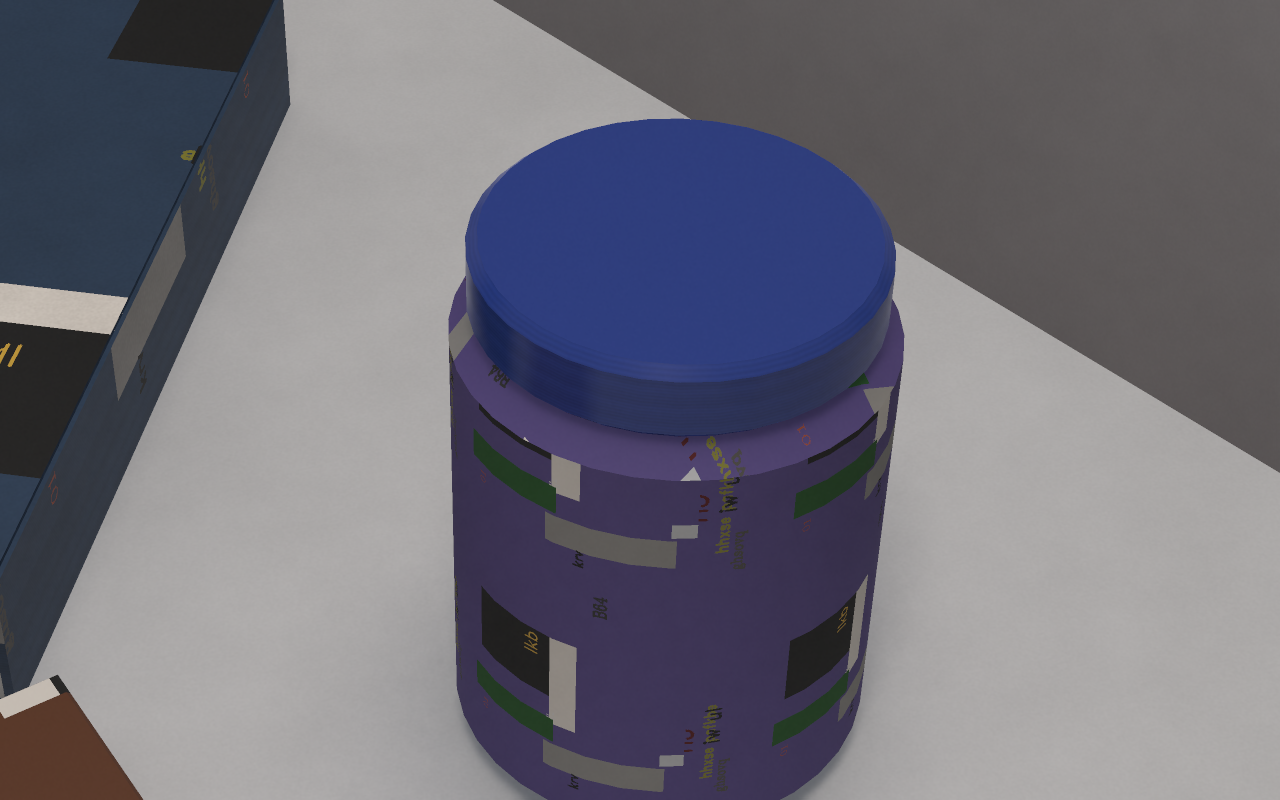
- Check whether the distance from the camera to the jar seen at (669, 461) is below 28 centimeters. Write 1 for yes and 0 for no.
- 0
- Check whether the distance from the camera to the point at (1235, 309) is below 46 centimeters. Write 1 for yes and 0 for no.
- 0
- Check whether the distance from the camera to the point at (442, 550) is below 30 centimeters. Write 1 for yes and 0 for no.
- 0
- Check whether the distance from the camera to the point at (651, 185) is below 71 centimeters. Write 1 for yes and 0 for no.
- 1
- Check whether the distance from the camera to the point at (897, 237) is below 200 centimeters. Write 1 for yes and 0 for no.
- 1
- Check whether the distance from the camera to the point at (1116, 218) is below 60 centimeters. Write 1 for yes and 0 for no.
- 0
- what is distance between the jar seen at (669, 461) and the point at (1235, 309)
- around 40.9 centimeters
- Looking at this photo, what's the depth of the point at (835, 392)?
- around 41.5 centimeters
